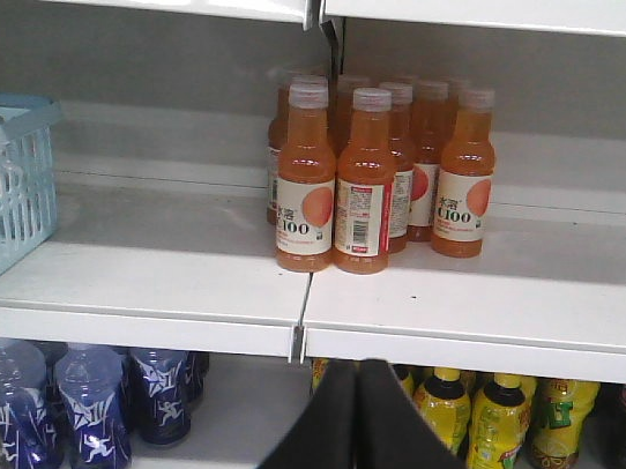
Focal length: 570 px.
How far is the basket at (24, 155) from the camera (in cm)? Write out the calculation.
Physical size ≈ 17.9 cm
Endpoints: (24, 95), (24, 255)
Apparent size = 255 - 95 = 160 px
Depth = focal length * physical size / apparent size = 570 * 17.9 / 160 = 63.8 cm
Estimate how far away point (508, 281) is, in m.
0.652
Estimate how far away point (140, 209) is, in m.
0.765
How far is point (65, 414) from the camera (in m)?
0.719
